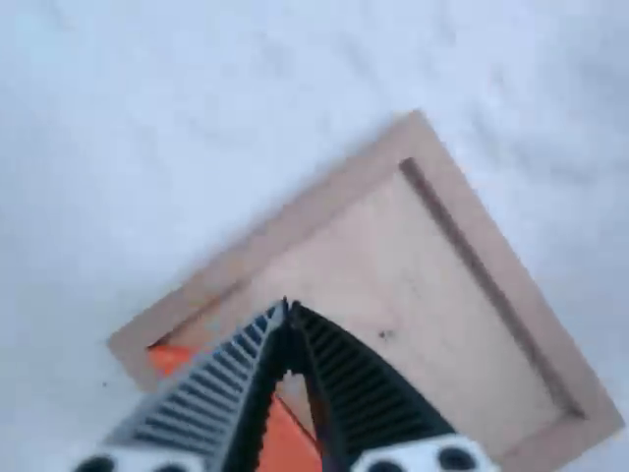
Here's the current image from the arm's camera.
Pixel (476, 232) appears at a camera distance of 14.3 centimeters.
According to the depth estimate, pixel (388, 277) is 14.6 centimeters from the camera.
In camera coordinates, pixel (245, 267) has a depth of 14.4 centimeters.
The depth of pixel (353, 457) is 7.7 centimeters.
